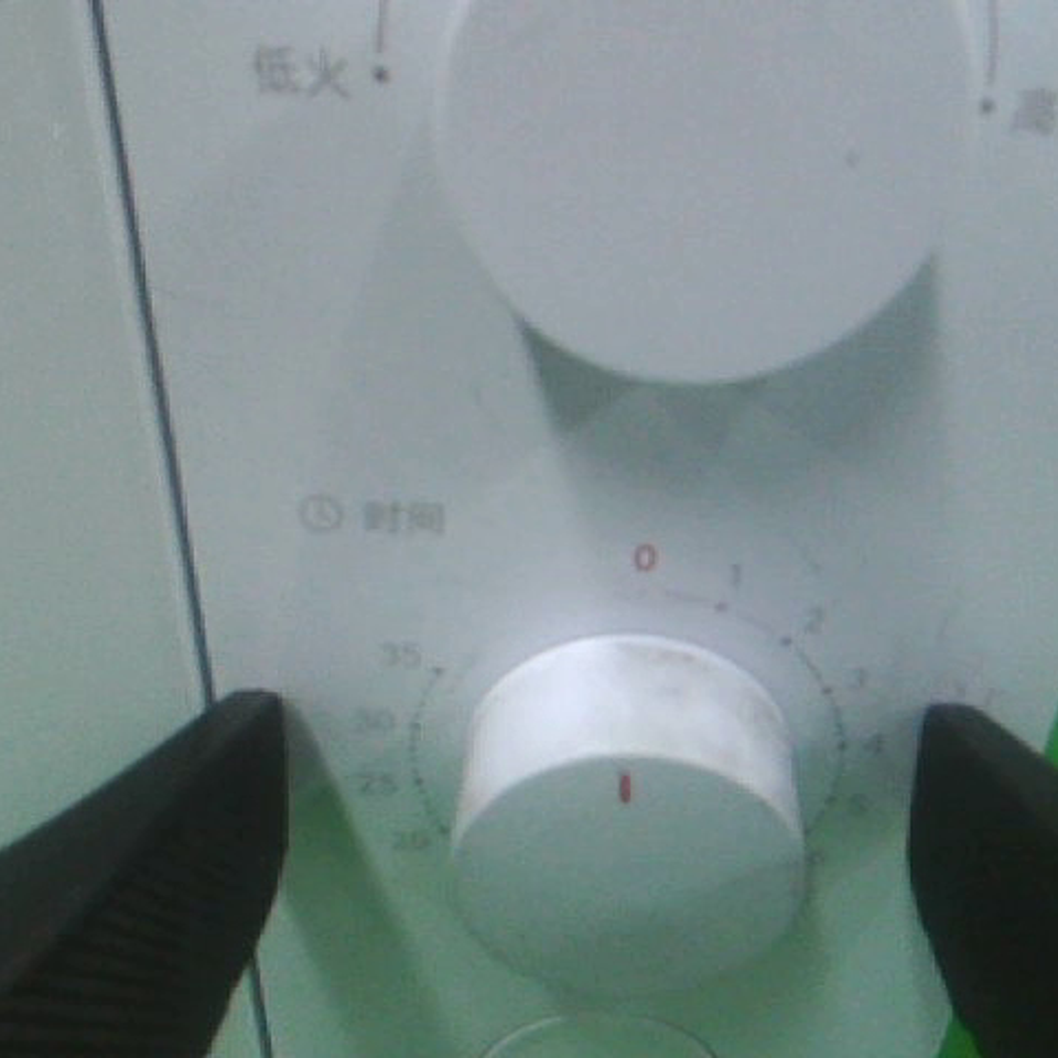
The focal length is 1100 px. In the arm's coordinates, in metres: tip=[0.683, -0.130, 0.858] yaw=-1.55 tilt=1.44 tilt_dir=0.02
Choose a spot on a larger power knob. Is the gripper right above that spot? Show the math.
Larger power knob: at (691, 166)
Where the gripper would land: (615, 775)
Offset right in the picture ≈ 0.001 m
Offset up in the picture ≈ -0.014 m (as if seen from straight overhead; perspective puts the point's pixel above the landing spot)
Picture right, in the arm's axes = (cos(yaw), sin(yaw)) = (cos(-1.55), sin(-1.55)) = (0.021, -1.000)
Picture up, in the arm's axes = (-sin(yaw), cos(yaw)) = (1.000, 0.021)
Move = offset right × picture right + offset up × picture up = 0.001 × (0.021, -1.000) + (-0.014) × (1.000, 0.021) = (-0.014, -0.001) m
Goal = tip + move = (0.683, -0.130) + (-0.014, -0.001) = (0.669, -0.131) m
Length of the move = √((-0.014)² + (-0.001)²) = 0.014 m
Lined up (within 0.02 m)? 0.014 < 0.02, so yes
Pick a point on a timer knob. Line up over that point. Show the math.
Timer knob: at (624, 805)
Where the gripper would land: (615, 775)
Offset right in the picture ≈ 0.001 m
Offset up in the picture ≈ -0.013 m
Picture right, in the arm's axes = (cos(yaw), sin(yaw)) = (cos(-1.55), sin(-1.55)) = (0.021, -1.000)
Picture up, in the arm's axes = (-sin(yaw), cos(yaw)) = (1.000, 0.021)
Move = offset right × picture right + offset up × picture up = 0.001 × (0.021, -1.000) + (-0.013) × (1.000, 0.021) = (-0.013, -0.001) m
Goal = tip + move = (0.683, -0.130) + (-0.013, -0.001) = (0.670, -0.131) m
Length of the move = √((-0.013)² + (-0.001)²) = 0.013 m
Lined up before moving (within 0.02 m)? 0.013 < 0.02, so yes
